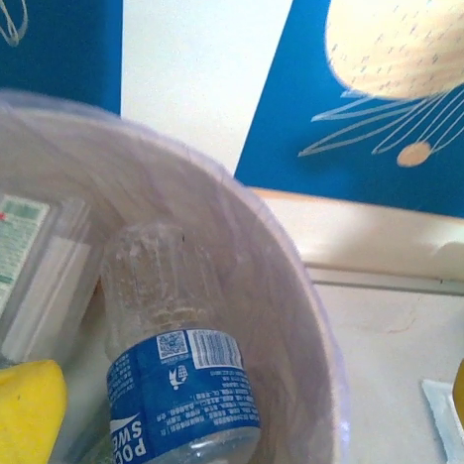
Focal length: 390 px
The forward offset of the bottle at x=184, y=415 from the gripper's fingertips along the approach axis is 3 centimetres.
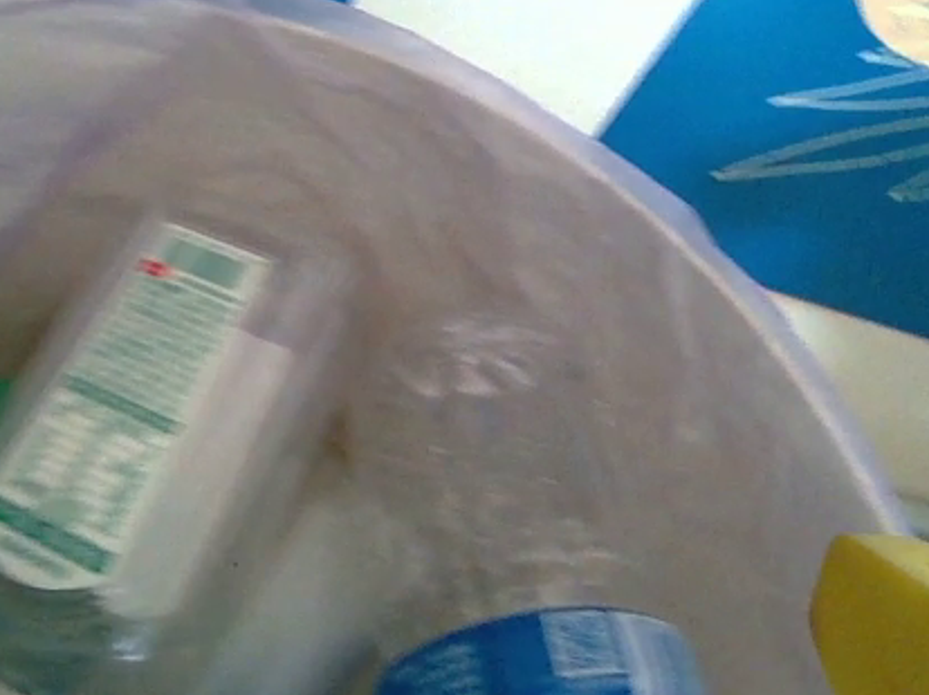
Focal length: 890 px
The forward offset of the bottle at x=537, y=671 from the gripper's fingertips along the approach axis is 4 centimetres.
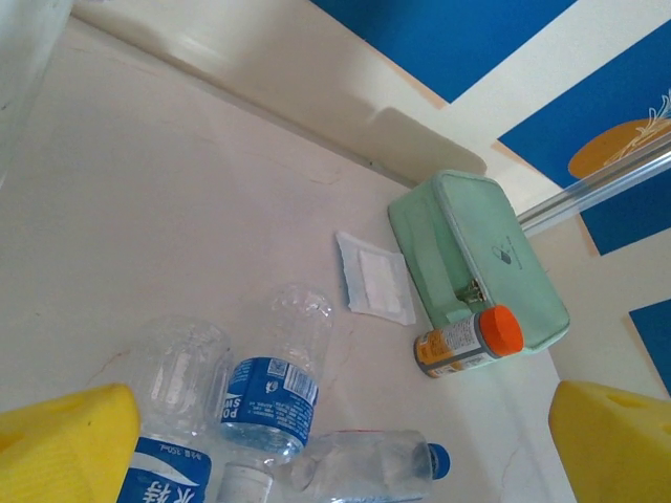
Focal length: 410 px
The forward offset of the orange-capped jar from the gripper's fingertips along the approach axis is 27 centimetres.
